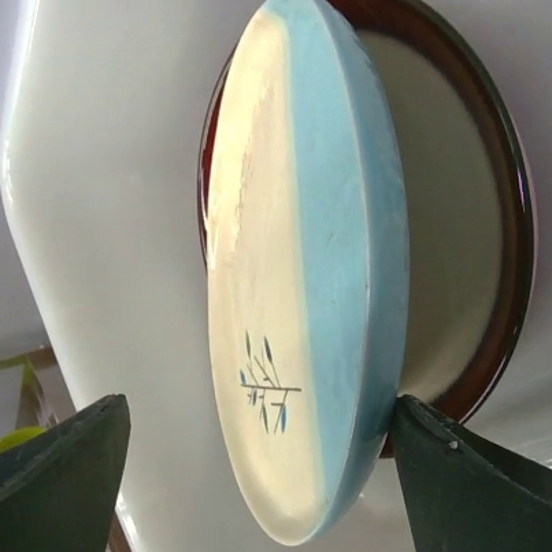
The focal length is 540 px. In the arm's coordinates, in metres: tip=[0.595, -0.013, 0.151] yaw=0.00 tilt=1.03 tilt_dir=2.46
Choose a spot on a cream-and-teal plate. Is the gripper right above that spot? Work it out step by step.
Cream-and-teal plate: pixel (307, 276)
Going straight down, the gripper lands at: (455, 337)
Gap right in the image ≈ -0.015 m
Gap up in the image ≈ 0.030 m
Image right, in the arm's axes = (cos(yaw), sin(yaw)) = (cos(0.00), sin(0.00)) = (1.000, 0.000)
Image up, in the arm's axes = (-sin(yaw), cos(yaw)) = (0.000, 1.000)
Move = gap right × image right + gap up × image up = -0.015 × (1.000, 0.000) + 0.030 × (0.000, 1.000) = (-0.015, 0.030) m
Goal = tip + move = (0.595, -0.013) + (-0.015, 0.030) = (0.580, 0.017) m
Length of the move = √((-0.015)² + 0.030²) = 0.034 m
Lined up (within 0.02 m)? 0.034 ≥ 0.02, so no
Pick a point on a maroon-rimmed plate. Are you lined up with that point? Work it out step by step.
Maroon-rimmed plate: pixel (497, 247)
Going straight down, the gripper lands at: (455, 337)
Gap right in the image ≈ 0.014 m
Gap up in the image ≈ 0.037 m
Image right, in the arm's axes = (cos(yaw), sin(yaw)) = (cos(0.00), sin(0.00)) = (1.000, 0.000)
Image up, in the arm's axes = (-sin(yaw), cos(yaw)) = (0.000, 1.000)
Move = gap right × image right + gap up × image up = 0.014 × (1.000, 0.000) + 0.037 × (0.000, 1.000) = (0.014, 0.037) m
Goal = tip + move = (0.595, -0.013) + (0.014, 0.037) = (0.609, 0.024) m
Length of the move = √(0.014² + 0.037²) = 0.040 m
Lined up (within 0.02 m)? 0.040 ≥ 0.02, so no
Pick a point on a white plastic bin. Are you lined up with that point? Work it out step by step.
White plastic bin: pixel (114, 206)
Going straight down, the gripper lands at: (455, 337)
Gap right in the image ≈ -0.194 m
Gap up in the image ≈ 0.041 m
Image right, in the arm's axes = (cos(yaw), sin(yaw)) = (cos(0.00), sin(0.00)) = (1.000, 0.000)
Image up, in the arm's axes = (-sin(yaw), cos(yaw)) = (0.000, 1.000)
Move = gap right × image right + gap up × image up = -0.194 × (1.000, 0.000) + 0.041 × (0.000, 1.000) = (-0.194, 0.041) m
Goal = tip + move = (0.595, -0.013) + (-0.194, 0.041) = (0.401, 0.028) m
Length of the move = √((-0.194)² + 0.041²) = 0.198 m
Lined up (within 0.02 m)? 0.198 ≥ 0.02, so no
